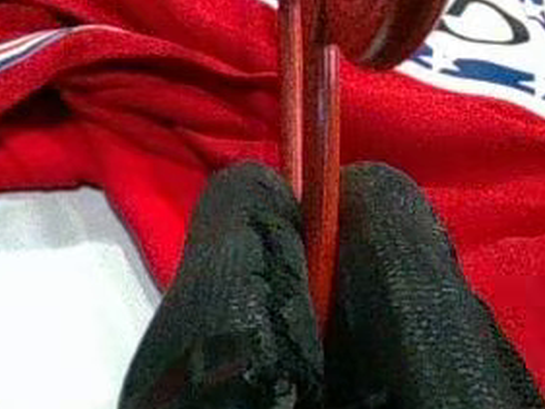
real distance the surface at (80, 384) to the surface at (328, 190)	11.3 cm
the surface at (328, 190) observed depth	8.5 cm
depth at the surface at (173, 33)	22.5 cm
